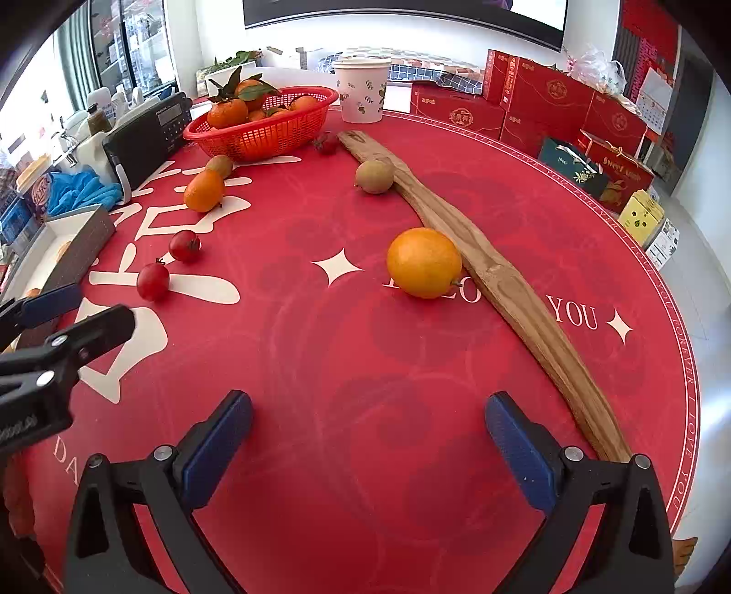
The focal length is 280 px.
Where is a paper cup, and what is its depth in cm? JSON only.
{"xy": [361, 77], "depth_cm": 23.7}
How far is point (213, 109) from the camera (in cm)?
19.5
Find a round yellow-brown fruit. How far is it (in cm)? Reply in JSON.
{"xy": [422, 258], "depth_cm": 12.3}
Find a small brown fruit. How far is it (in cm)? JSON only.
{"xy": [374, 176], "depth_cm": 18.1}
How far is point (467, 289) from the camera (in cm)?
14.9
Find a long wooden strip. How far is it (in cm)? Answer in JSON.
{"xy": [498, 279], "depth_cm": 14.3}
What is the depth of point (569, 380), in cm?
11.0
